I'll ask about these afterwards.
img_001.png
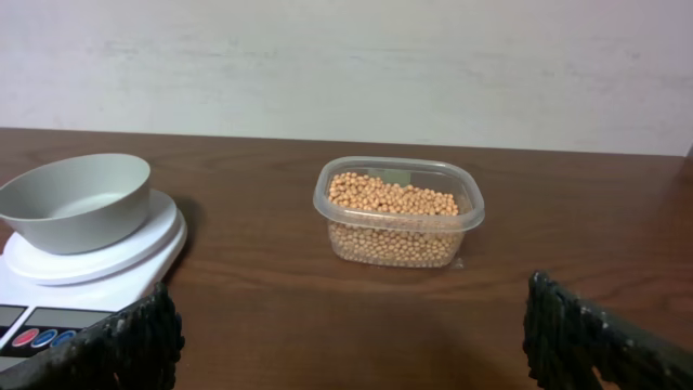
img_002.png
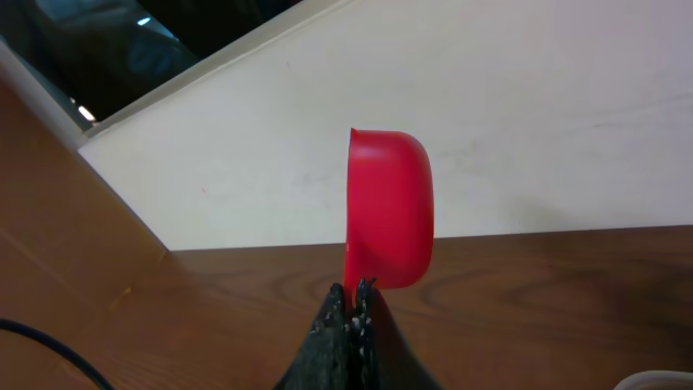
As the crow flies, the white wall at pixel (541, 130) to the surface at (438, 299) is 24.0 cm.
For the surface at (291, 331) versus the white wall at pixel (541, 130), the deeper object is the surface at (291, 331).
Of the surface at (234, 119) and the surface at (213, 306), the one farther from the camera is the surface at (213, 306).
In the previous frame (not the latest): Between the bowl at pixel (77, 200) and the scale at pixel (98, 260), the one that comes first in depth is the scale.
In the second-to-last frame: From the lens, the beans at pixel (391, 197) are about 36.2 cm away.
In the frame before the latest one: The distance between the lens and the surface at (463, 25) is 52.9 cm.
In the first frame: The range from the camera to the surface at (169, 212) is 36.1 cm.
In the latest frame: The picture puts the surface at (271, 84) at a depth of 50.5 cm.
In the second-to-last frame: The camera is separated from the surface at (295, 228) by 40.8 cm.
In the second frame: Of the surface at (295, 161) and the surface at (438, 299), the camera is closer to the surface at (438, 299).
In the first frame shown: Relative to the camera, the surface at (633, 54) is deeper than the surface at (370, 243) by 20.2 cm.
